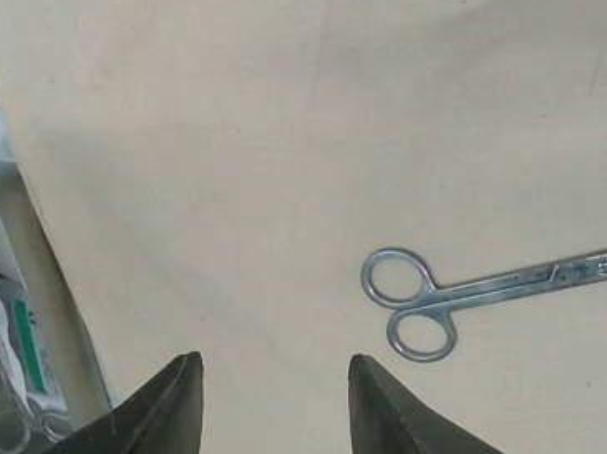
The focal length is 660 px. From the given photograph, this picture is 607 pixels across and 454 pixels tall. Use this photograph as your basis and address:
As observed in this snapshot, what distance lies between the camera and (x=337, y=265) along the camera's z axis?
0.883ft

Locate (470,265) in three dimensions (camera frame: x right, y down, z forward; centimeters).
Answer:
(6.2, 1.5, 24.6)

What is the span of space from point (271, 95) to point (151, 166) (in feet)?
0.226

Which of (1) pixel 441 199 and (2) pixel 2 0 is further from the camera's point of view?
(2) pixel 2 0

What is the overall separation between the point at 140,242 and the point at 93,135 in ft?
0.175

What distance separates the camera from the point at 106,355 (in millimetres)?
356

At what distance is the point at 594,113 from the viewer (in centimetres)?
20.6

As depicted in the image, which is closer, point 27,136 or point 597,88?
point 597,88

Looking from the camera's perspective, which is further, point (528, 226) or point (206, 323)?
point (206, 323)

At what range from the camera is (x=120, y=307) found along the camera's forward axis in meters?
0.332

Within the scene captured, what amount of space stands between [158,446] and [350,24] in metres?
0.168

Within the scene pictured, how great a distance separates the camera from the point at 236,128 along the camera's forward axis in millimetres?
259

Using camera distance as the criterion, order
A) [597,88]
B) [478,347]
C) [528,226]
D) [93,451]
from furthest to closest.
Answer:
[478,347] → [528,226] → [597,88] → [93,451]

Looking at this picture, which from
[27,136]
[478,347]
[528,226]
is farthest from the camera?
[27,136]

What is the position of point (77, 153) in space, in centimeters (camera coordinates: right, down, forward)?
(-10.3, -3.3, 29.7)

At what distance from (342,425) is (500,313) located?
0.336ft

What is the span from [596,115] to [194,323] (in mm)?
198

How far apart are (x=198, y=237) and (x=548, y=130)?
151mm

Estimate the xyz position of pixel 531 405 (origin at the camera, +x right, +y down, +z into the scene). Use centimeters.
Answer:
(9.3, 7.2, 26.2)

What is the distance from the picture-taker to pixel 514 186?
0.226m

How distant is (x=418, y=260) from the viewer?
25.3 centimetres

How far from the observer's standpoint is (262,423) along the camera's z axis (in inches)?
13.00

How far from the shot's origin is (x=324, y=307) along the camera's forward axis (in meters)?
0.281
